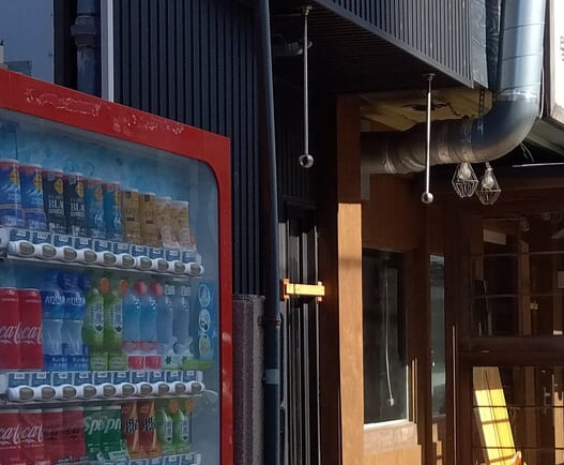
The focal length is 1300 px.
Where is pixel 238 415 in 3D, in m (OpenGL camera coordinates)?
(-0.15, -0.62, -4.45)

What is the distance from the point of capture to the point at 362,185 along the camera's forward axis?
8332 millimetres

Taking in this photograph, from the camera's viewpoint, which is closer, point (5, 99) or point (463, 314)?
point (5, 99)

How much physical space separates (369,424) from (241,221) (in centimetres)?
301

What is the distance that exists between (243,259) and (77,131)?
8.05 feet

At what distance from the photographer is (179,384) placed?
400 centimetres

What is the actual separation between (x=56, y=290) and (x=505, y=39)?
5.00 m

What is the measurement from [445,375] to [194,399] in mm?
5459

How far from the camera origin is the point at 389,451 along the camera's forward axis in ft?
28.5

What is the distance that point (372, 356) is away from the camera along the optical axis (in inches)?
348

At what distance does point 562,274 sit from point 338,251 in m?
2.24

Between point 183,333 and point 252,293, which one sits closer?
point 183,333

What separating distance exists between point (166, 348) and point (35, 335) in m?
0.66

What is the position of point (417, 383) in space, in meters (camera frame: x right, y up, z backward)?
(0.97, -1.08, -9.23)

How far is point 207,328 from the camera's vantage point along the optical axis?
422cm

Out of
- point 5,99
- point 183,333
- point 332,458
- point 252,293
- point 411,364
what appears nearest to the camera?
point 5,99

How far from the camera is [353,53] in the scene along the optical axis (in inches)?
275

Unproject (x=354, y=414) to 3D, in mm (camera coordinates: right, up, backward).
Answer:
(434, -1087, -7749)

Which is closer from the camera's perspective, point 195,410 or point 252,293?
point 195,410

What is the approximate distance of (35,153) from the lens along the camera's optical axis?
143 inches

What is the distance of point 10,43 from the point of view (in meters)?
5.17

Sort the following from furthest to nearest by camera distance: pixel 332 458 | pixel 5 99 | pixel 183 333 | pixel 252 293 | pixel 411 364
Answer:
pixel 411 364, pixel 332 458, pixel 252 293, pixel 183 333, pixel 5 99

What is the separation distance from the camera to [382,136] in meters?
8.26
